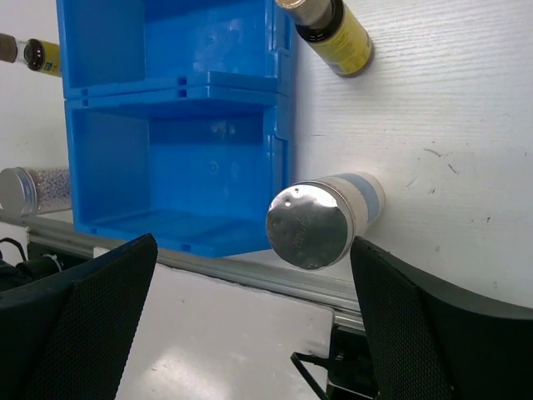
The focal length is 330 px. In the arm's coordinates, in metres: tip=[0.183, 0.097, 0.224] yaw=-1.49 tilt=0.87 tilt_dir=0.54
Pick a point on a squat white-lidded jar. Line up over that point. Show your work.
Squat white-lidded jar: pixel (315, 218)
Spot straight below the gripper: (305, 219)
Error right in the image ≈ 0.007 m
Error up in the image ≈ 0.000 m
Image right, in the arm's axes = (cos(yaw), sin(yaw)) = (cos(-1.49), sin(-1.49)) = (0.081, -0.997)
Image up, in the arm's axes = (-sin(yaw), cos(yaw)) = (0.997, 0.081)
Move = error right · image right + error up · image up = 0.007 · (0.081, -0.997) + 0.000 · (0.997, 0.081) = (0.001, -0.007) m
Goal = tip + move = (0.183, 0.097) + (0.001, -0.007) = (0.184, 0.090) m
Length of the move = √(0.001² + (-0.007)²) = 0.007 m
Lined up already (within 0.02 m)? 0.007 < 0.02, so yes
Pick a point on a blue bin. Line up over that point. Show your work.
Blue bin: pixel (186, 166)
Spot straight below the gripper: (305, 219)
Error right in the image ≈ -0.224 m
Error up in the image ≈ 0.028 m
Image right, in the arm's axes = (cos(yaw), sin(yaw)) = (cos(-1.49), sin(-1.49)) = (0.081, -0.997)
Image up, in the arm's axes = (-sin(yaw), cos(yaw)) = (0.997, 0.081)
Move = error right · image right + error up · image up = -0.224 · (0.081, -0.997) + 0.028 · (0.997, 0.081) = (0.010, 0.226) m
Goal = tip + move = (0.183, 0.097) + (0.010, 0.226) = (0.193, 0.323) m
Length of the move = √(0.010² + 0.226²) = 0.226 m
Lined up already (within 0.02 m)? 0.226 ≥ 0.02, so no
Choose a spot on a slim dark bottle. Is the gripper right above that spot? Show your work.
Slim dark bottle: pixel (39, 54)
Spot straight below the gripper: (305, 219)
Error right in the image ≈ -0.356 m
Error up in the image ≈ 0.159 m
Image right, in the arm's axes = (cos(yaw), sin(yaw)) = (cos(-1.49), sin(-1.49)) = (0.081, -0.997)
Image up, in the arm's axes = (-sin(yaw), cos(yaw)) = (0.997, 0.081)
Move = error right · image right + error up · image up = -0.356 · (0.081, -0.997) + 0.159 · (0.997, 0.081) = (0.130, 0.368) m
Goal = tip + move = (0.183, 0.097) + (0.130, 0.368) = (0.313, 0.465) m
Length of the move = √(0.130² + 0.368²) = 0.390 m
Lined up (within 0.02 m)? 0.390 ≥ 0.02, so no
